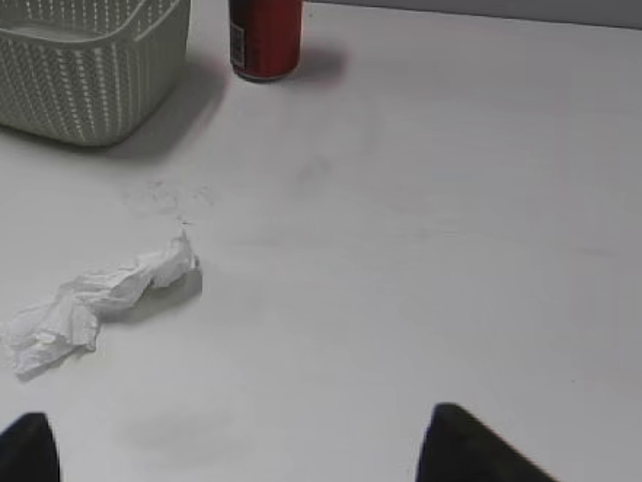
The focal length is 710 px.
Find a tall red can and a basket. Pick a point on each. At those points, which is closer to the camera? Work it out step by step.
Tall red can: at (264, 21), depth ≈ 51.7 cm
Basket: at (73, 69), depth ≈ 44.1 cm
Depths: 44.1 < 51.7
Closer to the camera: basket
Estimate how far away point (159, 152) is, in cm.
50.4
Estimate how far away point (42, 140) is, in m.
0.513
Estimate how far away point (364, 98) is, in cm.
54.0
